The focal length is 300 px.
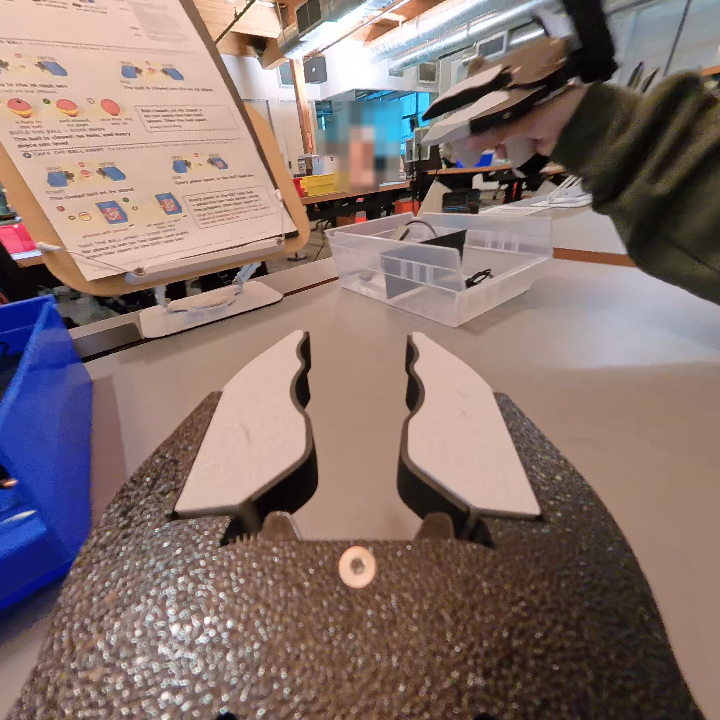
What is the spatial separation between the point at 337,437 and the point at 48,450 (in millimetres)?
181

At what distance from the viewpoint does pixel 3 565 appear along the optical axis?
0.467 feet

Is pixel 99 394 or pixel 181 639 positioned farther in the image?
pixel 99 394

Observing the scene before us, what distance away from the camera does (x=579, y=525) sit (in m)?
0.058

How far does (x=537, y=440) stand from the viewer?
0.076 metres

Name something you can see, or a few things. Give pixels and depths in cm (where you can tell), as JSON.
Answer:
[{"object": "clear plastic bin", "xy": [440, 265]}, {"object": "blue bin", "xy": [35, 448], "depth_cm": 16.3}, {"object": "grey table", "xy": [545, 389], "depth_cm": 27.6}, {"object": "black cable", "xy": [478, 277]}, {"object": "wooden stand", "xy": [279, 169], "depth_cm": 49.3}]

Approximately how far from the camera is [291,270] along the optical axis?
28.02 inches

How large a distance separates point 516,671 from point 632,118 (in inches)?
16.75

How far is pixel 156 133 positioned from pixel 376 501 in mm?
523

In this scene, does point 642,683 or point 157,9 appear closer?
point 642,683

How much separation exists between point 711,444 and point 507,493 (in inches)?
10.30

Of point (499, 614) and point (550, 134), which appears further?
point (550, 134)

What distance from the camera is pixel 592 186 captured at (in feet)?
1.036

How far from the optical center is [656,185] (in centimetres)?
27.7

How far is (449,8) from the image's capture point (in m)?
4.854

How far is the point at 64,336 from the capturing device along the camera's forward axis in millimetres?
313

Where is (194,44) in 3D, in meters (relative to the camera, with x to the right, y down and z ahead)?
(-0.244, -0.464, 0.444)

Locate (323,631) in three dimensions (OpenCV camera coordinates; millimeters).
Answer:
(-5, 38, 42)
